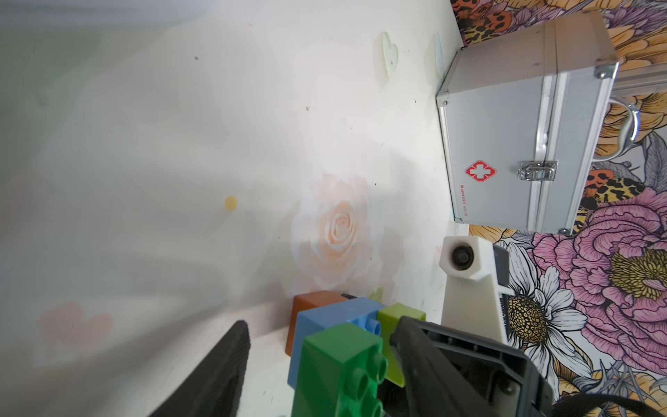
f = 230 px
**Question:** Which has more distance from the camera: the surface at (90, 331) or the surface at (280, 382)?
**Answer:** the surface at (280, 382)

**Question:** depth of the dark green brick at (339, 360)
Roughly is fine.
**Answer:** 3 in

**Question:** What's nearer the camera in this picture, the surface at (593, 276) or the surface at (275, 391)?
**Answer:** the surface at (275, 391)

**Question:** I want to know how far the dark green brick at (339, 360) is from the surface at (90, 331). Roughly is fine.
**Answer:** 3 in

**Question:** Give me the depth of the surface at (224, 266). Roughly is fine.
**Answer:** 4 in

